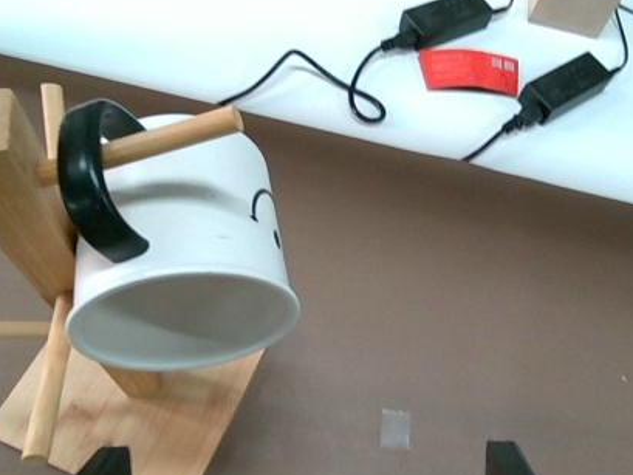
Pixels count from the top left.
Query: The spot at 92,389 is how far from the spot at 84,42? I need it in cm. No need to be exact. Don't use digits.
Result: thirty-nine centimetres
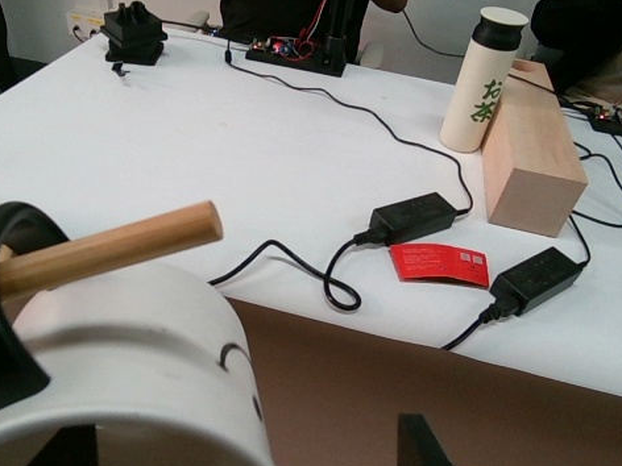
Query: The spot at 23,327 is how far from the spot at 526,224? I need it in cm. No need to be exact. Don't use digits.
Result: sixty-seven centimetres
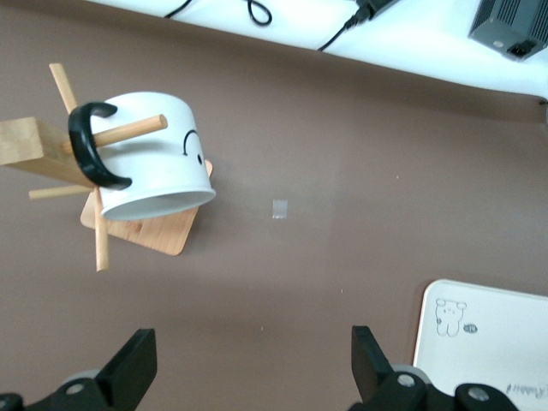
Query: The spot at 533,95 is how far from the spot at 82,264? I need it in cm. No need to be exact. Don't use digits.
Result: eighty-six centimetres
